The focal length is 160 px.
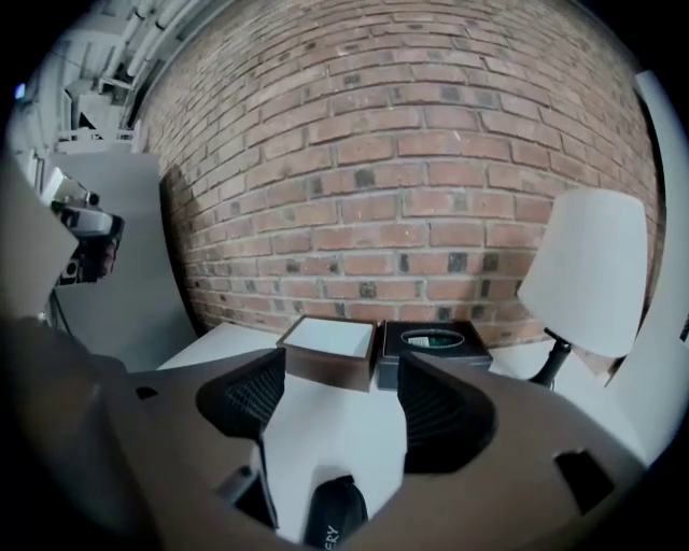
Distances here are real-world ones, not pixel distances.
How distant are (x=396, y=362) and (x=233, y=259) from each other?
1.747 feet

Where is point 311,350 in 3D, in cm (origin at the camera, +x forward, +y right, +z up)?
(29.8, -6.4, -15.3)

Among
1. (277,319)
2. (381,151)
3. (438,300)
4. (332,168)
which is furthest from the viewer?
(277,319)

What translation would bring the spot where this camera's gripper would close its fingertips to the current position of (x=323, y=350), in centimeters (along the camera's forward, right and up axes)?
(20.7, -3.6, -10.7)

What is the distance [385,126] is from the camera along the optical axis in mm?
251

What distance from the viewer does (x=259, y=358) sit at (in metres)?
0.06

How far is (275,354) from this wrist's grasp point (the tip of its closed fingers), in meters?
0.04

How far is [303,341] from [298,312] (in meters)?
0.12

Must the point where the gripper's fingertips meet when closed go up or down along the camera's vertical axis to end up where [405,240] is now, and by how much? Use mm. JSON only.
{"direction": "up", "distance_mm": 118}

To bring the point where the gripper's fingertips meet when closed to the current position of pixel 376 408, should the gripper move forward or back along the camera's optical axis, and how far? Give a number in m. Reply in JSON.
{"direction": "forward", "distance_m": 0.146}

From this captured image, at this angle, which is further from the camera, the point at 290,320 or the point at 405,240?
the point at 290,320

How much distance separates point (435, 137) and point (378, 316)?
409 mm

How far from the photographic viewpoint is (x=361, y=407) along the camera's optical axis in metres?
0.26

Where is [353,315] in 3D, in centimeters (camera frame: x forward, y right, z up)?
(40.2, 2.3, -11.0)

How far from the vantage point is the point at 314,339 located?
1.137 feet

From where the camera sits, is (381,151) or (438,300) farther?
(438,300)

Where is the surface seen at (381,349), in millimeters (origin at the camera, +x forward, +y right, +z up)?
(285, 70, -145)

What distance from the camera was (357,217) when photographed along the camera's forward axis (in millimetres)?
327

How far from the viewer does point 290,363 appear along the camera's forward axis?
0.33 meters

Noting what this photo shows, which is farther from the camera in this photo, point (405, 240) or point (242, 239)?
point (242, 239)

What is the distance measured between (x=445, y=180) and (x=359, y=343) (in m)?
0.37

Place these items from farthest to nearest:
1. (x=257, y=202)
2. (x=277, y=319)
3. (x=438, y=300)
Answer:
(x=277, y=319) > (x=257, y=202) > (x=438, y=300)

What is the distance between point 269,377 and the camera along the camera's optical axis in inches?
2.58

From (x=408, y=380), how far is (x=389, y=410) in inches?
10.36

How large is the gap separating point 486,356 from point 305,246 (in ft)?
1.42

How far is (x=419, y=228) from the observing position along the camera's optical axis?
30.1 centimetres

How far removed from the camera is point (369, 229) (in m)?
0.33
